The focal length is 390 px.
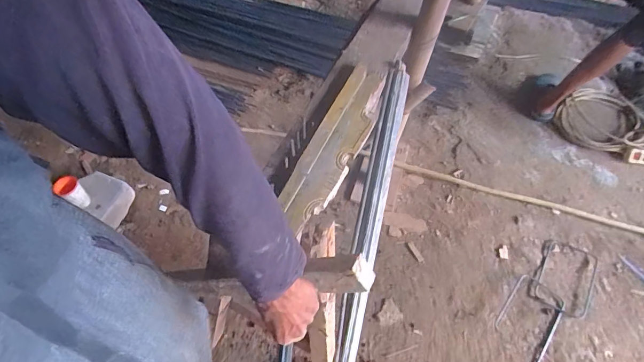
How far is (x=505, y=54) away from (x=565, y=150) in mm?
675

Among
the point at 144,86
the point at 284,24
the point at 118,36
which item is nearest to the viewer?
the point at 118,36

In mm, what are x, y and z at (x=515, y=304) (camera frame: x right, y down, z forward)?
(662, 422, 1351)

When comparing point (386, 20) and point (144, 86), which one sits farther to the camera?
point (386, 20)

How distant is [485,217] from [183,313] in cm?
129.0

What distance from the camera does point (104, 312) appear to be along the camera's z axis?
491 mm

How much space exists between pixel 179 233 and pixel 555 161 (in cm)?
169.0

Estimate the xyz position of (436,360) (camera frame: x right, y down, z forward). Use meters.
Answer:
(0.365, 0.573, 1.256)

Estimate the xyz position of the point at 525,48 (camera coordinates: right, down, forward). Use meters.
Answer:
(1.107, -0.718, 2.142)

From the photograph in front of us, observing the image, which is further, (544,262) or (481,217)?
(481,217)

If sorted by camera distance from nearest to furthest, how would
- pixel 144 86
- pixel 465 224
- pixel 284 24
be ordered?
pixel 144 86 < pixel 465 224 < pixel 284 24

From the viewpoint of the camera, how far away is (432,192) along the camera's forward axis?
1674 millimetres

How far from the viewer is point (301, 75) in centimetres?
238.1

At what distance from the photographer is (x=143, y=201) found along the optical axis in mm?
1666

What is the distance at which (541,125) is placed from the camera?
6.112 ft

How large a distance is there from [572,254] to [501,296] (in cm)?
34.9

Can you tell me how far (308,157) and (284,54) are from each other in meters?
2.05

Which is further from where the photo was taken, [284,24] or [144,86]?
[284,24]

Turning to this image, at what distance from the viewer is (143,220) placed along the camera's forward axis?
5.441 ft

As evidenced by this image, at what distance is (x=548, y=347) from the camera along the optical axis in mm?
1264

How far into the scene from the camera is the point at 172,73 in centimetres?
27.0

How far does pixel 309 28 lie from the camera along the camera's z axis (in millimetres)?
2473

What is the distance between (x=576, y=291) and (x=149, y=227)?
5.418ft
